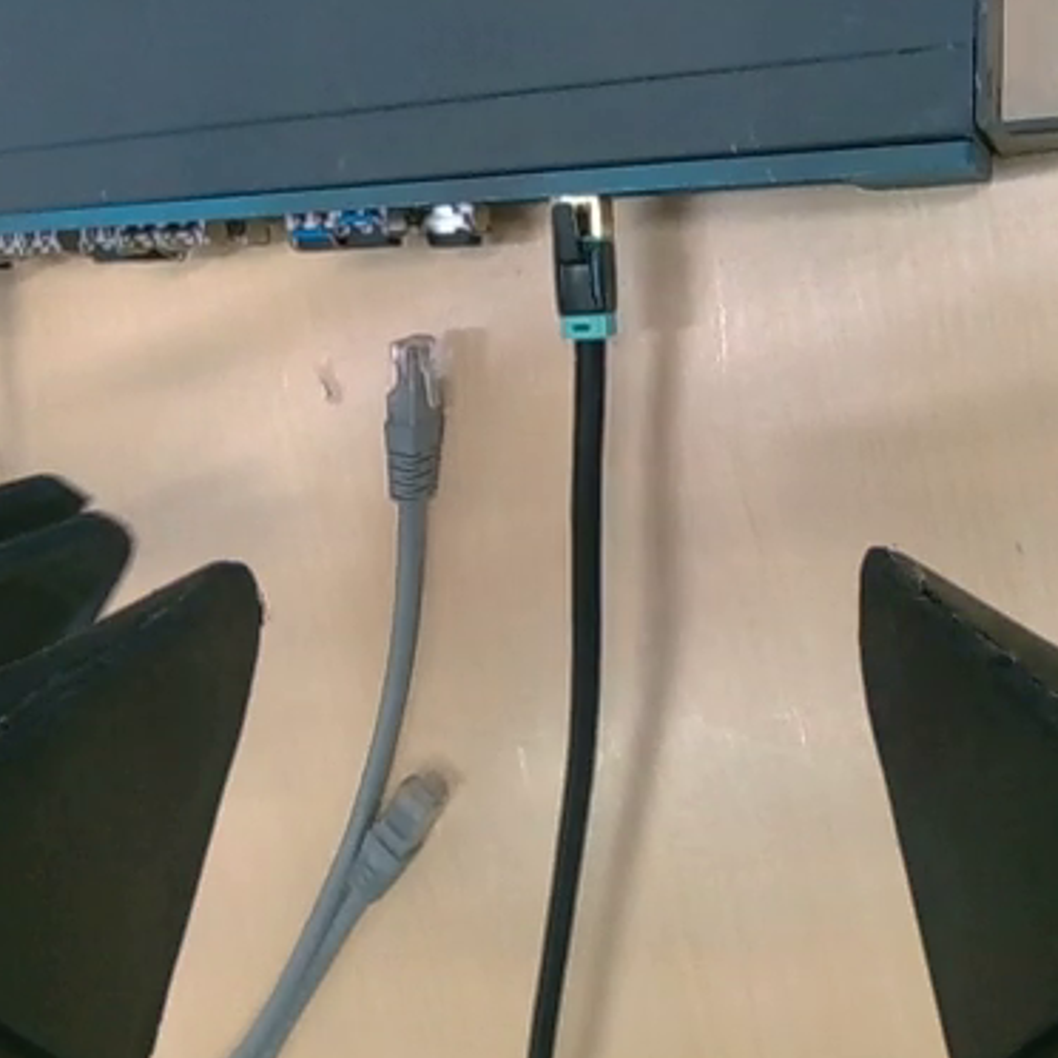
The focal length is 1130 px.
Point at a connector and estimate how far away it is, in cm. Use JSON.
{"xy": [413, 402], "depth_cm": 27.9}
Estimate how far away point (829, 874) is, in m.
0.26
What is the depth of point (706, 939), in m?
0.28
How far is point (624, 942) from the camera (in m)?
0.29
